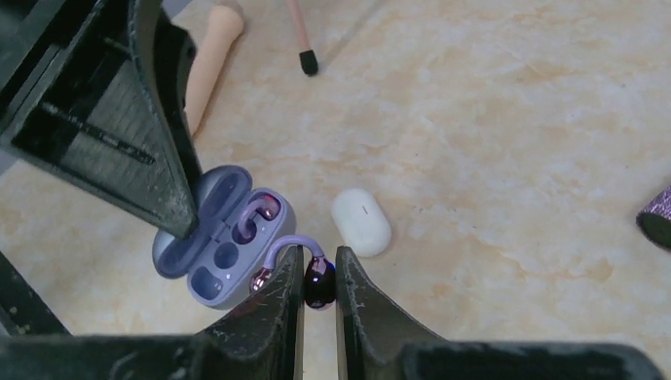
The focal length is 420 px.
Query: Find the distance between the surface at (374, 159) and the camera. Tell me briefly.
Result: Measured from the camera, the surface at (374, 159) is 40.9 cm away.
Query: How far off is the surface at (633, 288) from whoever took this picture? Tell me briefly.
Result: The surface at (633, 288) has a depth from the camera of 28.4 cm.
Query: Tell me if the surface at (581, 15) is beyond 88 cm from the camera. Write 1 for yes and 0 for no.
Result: 0
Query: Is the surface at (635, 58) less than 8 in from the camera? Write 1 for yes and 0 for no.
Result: 0
